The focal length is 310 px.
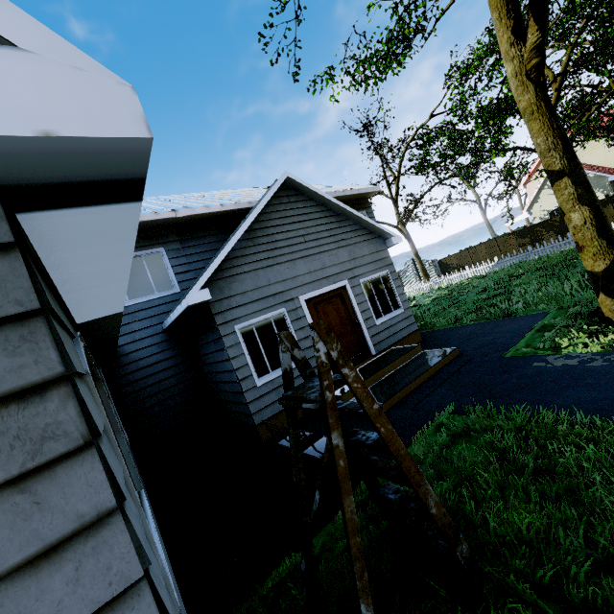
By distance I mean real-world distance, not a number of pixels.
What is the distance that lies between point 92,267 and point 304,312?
18.8 feet

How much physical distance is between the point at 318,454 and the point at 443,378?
11.3ft

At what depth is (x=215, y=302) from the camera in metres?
6.52

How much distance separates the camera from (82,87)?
1039 mm

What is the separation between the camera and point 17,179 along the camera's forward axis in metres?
1.08

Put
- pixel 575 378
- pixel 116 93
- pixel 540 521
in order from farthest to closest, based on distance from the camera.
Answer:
pixel 575 378
pixel 540 521
pixel 116 93

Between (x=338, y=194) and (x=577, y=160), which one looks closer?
(x=577, y=160)

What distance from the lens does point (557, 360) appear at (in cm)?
523

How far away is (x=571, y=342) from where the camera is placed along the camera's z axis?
5.60 metres

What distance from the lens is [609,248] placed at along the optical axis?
18.0ft

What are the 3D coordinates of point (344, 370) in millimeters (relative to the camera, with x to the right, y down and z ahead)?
(264, 445, 2141)

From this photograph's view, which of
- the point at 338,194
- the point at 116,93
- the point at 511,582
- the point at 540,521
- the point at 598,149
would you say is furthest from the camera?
the point at 598,149

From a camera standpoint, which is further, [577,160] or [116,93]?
[577,160]

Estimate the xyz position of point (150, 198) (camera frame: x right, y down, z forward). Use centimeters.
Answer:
(-707, -490, 1383)

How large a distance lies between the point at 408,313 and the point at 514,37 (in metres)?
6.57

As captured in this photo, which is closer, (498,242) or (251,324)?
(251,324)

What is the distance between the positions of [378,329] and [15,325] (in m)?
8.44

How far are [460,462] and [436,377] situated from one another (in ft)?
10.5

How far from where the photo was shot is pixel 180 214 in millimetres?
8961

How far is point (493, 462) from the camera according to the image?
128 inches

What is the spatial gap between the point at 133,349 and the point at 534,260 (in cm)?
2082

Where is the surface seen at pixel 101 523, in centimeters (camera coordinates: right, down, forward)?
(-71, 74, 105)

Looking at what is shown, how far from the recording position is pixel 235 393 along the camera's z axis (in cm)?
688
